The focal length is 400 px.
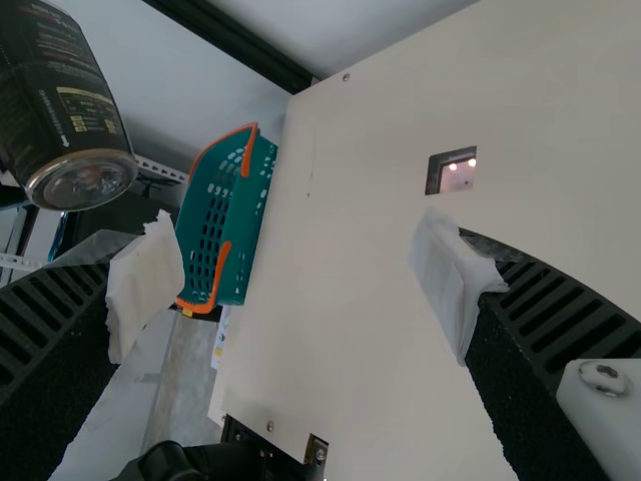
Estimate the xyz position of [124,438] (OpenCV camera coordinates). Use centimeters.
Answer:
(-127.3, 128.3, 251.9)

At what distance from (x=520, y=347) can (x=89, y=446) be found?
9.882 ft

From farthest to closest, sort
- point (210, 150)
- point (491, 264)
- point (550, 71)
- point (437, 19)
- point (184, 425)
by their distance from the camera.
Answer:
point (184, 425) > point (210, 150) > point (437, 19) > point (550, 71) > point (491, 264)

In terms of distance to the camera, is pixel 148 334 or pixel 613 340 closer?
pixel 613 340

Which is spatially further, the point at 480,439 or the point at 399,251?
the point at 399,251

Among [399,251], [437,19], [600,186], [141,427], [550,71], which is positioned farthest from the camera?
[141,427]

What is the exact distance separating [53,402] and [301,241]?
56.0 centimetres

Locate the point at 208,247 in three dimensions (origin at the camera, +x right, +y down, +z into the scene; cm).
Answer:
(-26.5, 1.6, 92.6)

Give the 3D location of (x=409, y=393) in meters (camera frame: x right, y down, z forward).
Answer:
(0.093, 0.162, 0.414)

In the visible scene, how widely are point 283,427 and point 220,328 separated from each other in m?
0.811

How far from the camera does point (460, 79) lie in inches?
18.41

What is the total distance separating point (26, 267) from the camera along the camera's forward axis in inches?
41.74

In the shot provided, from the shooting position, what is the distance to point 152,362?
2.630 m

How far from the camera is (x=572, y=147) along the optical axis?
0.351 metres

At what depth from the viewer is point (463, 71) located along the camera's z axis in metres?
0.467

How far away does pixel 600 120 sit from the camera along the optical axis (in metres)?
0.339

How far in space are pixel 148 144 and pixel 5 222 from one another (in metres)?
0.496

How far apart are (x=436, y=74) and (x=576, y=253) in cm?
28.9

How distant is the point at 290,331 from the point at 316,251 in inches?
5.02

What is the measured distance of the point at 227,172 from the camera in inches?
37.67

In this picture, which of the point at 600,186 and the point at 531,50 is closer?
the point at 600,186

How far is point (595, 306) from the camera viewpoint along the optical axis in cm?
7.4

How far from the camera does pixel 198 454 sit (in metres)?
0.541
